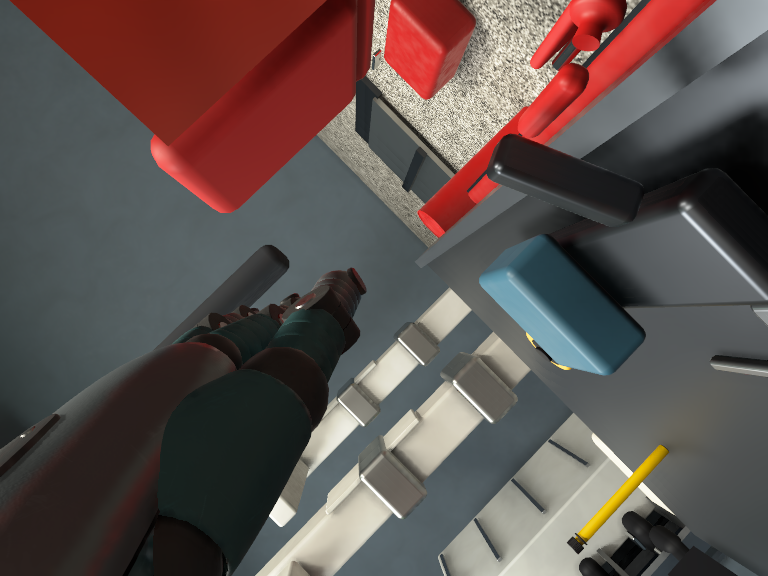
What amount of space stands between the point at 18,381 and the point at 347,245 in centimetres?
324.4

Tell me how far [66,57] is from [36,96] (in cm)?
46.2

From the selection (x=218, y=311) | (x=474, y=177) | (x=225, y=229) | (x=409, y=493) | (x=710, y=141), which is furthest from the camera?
(x=225, y=229)

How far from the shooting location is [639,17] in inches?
12.74

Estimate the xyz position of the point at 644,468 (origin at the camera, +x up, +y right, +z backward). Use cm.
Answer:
(-19.8, 28.6, -59.5)

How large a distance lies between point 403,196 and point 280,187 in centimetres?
137.9

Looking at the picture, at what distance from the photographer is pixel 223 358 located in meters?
0.130

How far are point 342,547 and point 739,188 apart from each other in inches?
103.16

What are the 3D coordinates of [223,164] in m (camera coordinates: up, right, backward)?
(0.241, -0.313, -1.057)

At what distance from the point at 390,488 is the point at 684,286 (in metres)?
2.392

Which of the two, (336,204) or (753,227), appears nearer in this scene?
(753,227)

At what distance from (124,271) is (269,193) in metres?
1.524

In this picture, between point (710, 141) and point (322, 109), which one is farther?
point (322, 109)

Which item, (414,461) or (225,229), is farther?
(225,229)

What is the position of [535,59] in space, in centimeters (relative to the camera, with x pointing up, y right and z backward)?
(18.7, 12.4, -44.3)

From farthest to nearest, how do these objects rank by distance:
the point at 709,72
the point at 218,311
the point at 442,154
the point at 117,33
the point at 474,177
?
the point at 442,154, the point at 474,177, the point at 218,311, the point at 117,33, the point at 709,72

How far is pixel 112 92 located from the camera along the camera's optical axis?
61.4 cm

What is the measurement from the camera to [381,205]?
17.113 ft

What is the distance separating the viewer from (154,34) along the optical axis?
59.3cm

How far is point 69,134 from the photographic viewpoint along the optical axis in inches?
199.85

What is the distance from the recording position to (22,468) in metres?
0.084

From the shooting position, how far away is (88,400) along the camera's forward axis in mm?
104

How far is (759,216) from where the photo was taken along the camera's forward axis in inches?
7.51
